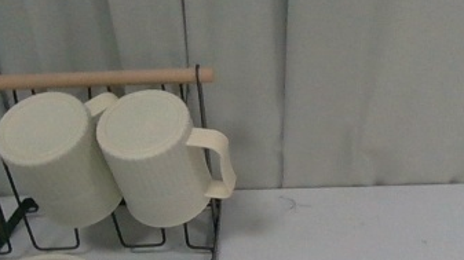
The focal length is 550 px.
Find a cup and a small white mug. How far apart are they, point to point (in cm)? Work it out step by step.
Cup: pixel (152, 143), depth ~ 42.5 cm
Small white mug: pixel (44, 139), depth ~ 42.8 cm
Gap in the image plane ~ 8.5 cm
Depth gap = 42.8 - 42.5 = 0.3 cm
Distance = sqrt(gap in the image plane**2 + depth gap**2) = sqrt(8.5**2 + 0.3**2) = 8.5 cm
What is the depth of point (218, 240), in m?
0.551
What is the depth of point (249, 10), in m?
0.519
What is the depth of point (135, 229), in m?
0.568
